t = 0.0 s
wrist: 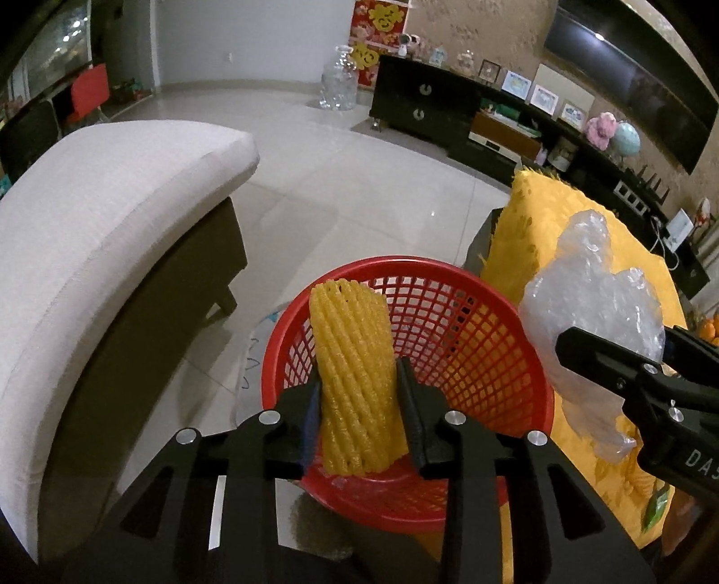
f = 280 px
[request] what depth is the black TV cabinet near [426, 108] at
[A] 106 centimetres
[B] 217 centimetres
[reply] [A]
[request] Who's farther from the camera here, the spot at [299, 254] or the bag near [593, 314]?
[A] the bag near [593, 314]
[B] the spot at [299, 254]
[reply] [B]
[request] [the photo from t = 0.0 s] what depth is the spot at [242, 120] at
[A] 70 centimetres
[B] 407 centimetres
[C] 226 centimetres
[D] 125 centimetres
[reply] [D]
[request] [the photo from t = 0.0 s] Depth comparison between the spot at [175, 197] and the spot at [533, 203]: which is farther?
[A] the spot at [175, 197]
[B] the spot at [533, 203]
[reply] [B]
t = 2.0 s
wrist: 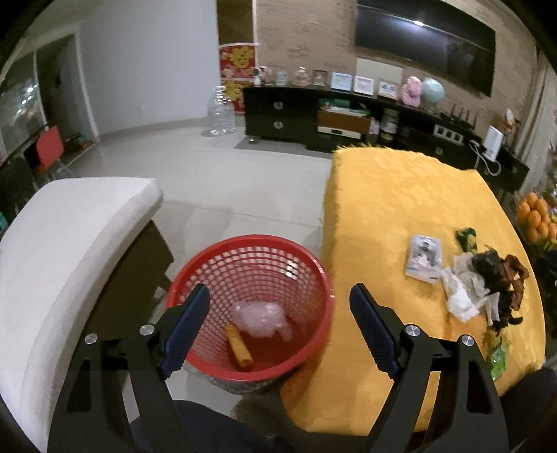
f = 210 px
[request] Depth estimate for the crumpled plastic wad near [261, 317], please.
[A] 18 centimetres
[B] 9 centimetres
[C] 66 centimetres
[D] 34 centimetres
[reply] [D]
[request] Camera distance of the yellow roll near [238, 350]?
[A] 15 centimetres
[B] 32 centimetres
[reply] [B]
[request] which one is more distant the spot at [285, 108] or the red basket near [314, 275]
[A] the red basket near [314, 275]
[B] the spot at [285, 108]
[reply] [B]
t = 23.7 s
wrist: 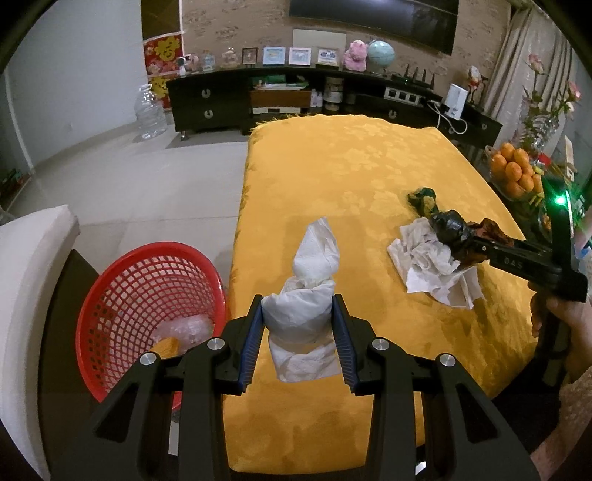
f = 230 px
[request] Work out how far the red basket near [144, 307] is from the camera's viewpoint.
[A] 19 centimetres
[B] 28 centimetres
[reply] [B]
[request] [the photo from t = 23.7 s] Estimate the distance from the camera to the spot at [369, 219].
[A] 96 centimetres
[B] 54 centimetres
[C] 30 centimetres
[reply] [C]
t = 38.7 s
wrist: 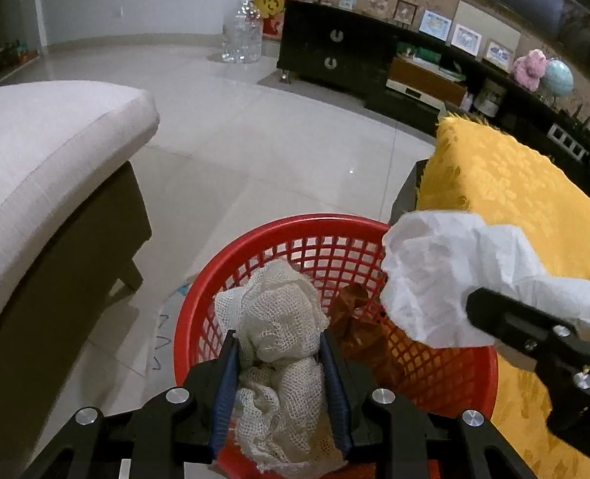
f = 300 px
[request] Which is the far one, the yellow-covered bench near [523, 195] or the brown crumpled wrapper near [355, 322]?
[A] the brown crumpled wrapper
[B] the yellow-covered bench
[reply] [B]
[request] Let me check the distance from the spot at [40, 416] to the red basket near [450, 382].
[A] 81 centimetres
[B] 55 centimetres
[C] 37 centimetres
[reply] [B]
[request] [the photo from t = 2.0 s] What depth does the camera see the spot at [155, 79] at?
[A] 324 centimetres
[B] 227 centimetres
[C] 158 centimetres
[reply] [C]
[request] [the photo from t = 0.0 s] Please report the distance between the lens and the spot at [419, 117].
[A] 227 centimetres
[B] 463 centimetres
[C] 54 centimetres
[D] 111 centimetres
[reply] [D]
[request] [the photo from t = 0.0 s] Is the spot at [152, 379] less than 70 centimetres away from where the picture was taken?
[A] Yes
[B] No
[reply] [A]
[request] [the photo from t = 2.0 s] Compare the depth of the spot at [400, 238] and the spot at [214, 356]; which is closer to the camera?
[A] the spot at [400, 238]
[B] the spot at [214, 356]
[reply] [B]
